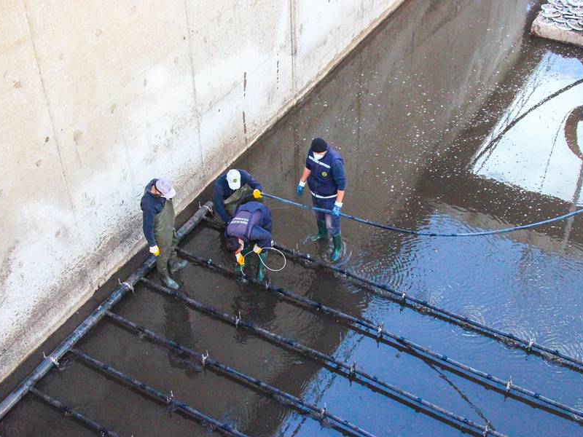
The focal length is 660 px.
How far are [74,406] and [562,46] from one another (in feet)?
32.5

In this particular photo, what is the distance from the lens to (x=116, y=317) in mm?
6749

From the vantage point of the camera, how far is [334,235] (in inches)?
290

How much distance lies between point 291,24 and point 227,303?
4360 millimetres

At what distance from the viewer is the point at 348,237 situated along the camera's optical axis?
7.83 m

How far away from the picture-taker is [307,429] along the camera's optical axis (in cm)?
588

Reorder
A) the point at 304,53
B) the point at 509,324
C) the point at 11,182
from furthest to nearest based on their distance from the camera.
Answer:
the point at 304,53 > the point at 509,324 > the point at 11,182

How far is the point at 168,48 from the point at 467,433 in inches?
191

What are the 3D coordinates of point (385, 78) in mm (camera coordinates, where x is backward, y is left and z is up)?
(-10698, -1511, 2265)

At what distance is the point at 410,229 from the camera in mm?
7931

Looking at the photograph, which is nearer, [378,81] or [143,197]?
[143,197]

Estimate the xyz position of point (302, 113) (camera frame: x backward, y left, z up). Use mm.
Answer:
(-9963, -159, 1586)

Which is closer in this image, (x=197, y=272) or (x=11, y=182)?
(x=11, y=182)

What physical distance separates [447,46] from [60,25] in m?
7.62

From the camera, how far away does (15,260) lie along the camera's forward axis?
598cm

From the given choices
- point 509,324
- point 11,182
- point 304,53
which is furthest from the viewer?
point 304,53

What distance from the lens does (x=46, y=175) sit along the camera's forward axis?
6.03 metres

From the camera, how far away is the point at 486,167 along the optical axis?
29.1ft

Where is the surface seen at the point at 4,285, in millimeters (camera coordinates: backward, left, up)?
(-5966, 2606, -611)

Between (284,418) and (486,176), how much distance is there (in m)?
4.47

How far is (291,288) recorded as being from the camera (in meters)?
7.20

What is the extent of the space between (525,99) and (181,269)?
602cm
